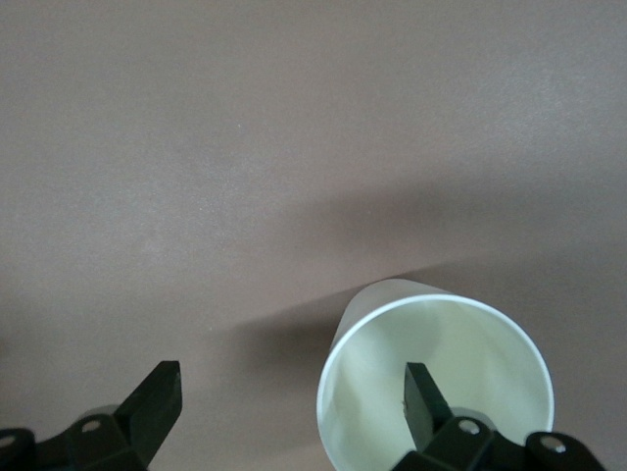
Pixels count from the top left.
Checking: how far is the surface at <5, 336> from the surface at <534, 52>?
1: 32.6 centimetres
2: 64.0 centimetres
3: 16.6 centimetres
1: 32.6 centimetres
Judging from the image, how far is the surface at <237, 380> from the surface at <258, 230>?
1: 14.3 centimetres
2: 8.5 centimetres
2: 8.5 centimetres
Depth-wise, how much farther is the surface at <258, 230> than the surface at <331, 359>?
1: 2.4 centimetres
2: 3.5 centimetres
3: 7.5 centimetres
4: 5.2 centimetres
3: 7.5 centimetres
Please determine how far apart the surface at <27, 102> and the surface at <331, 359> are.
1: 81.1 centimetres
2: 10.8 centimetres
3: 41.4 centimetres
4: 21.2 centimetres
4: 21.2 centimetres
